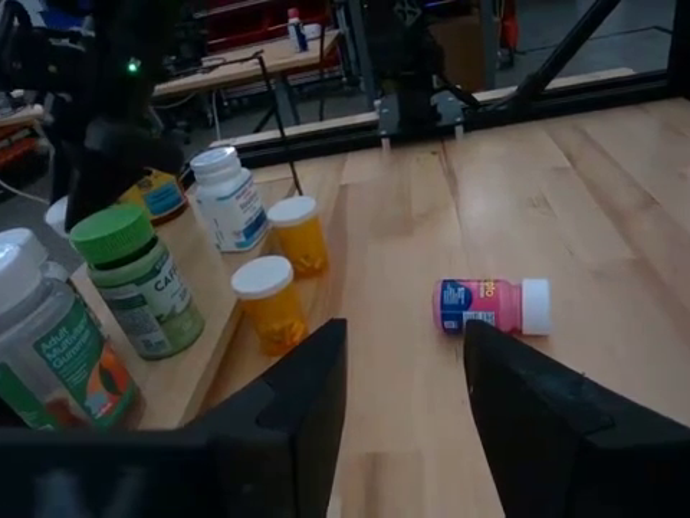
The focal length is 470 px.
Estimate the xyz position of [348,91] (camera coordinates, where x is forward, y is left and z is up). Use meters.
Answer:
(3.578, -0.031, 1.282)

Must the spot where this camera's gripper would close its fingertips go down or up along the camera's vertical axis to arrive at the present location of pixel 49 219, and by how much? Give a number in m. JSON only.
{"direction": "up", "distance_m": 0.051}

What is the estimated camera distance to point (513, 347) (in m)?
0.087

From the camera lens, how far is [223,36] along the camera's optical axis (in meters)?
3.448

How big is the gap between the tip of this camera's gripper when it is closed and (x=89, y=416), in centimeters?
20.7

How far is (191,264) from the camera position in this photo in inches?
16.52

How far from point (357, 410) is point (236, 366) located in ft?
0.357

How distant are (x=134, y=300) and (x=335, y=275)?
0.610 ft

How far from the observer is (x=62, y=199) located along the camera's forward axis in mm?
382

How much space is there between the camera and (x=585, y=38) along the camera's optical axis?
23.23 inches

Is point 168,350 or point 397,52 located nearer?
point 168,350

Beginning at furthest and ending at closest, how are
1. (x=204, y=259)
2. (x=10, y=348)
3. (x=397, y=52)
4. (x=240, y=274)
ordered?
(x=397, y=52) > (x=204, y=259) > (x=240, y=274) > (x=10, y=348)

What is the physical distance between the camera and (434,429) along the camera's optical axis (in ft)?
0.896

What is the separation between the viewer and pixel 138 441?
0.115 ft

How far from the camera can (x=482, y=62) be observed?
7.554ft

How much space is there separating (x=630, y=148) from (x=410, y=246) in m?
0.299

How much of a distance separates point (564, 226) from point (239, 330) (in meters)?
0.304

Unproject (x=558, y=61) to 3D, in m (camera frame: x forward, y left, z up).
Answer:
(0.610, -0.287, 0.266)

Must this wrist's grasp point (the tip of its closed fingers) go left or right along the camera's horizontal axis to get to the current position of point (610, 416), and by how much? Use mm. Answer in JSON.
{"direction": "right", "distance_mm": 19}

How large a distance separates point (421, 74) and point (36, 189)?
400.4cm

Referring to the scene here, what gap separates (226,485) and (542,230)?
42.8cm

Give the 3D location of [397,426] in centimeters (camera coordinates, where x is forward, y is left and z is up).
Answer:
(28.1, -3.2, -10.2)

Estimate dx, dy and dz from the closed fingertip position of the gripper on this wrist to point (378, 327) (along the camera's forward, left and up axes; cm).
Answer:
(25.2, -1.0, -3.3)

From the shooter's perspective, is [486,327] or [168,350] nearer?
[486,327]

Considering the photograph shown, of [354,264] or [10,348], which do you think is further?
[354,264]

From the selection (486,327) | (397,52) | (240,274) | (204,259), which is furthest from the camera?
(397,52)

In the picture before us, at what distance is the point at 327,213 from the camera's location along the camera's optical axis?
542 millimetres
